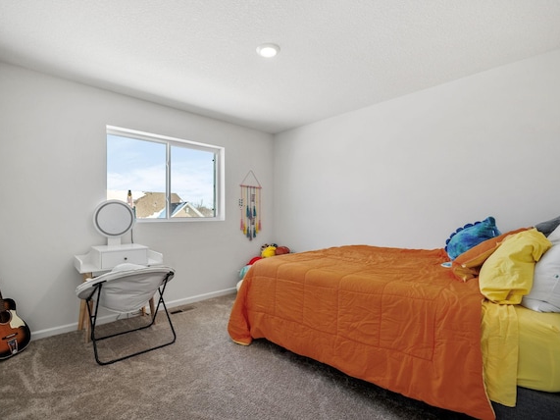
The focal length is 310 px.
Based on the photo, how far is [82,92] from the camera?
3.05m

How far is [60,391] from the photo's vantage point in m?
1.94

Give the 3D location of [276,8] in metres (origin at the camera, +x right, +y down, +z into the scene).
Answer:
(-0.03, -1.31, 2.00)

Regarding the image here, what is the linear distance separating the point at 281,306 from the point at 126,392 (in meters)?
1.18

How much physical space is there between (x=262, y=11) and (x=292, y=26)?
0.26 metres

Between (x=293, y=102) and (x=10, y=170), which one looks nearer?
(x=10, y=170)

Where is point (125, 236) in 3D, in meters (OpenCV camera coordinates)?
(-1.71, 0.30, 3.33)

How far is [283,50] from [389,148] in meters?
1.79

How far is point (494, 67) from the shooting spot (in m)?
2.87

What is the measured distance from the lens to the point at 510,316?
1486mm

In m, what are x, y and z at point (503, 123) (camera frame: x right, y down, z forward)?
(2.03, -0.79, 2.84)

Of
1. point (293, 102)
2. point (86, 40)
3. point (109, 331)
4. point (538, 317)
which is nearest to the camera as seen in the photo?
point (538, 317)

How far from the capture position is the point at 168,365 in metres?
2.28

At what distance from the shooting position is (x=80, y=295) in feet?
7.58

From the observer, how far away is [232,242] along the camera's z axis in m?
4.42

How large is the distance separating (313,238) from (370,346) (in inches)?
102

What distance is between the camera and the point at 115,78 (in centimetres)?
294

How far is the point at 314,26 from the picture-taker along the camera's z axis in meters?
2.19

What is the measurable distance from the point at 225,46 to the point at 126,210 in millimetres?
1891

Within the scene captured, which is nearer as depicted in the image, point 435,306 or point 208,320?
point 435,306

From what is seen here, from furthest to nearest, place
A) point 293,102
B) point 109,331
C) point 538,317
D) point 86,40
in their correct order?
1. point 293,102
2. point 109,331
3. point 86,40
4. point 538,317

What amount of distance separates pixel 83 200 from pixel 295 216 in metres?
2.76
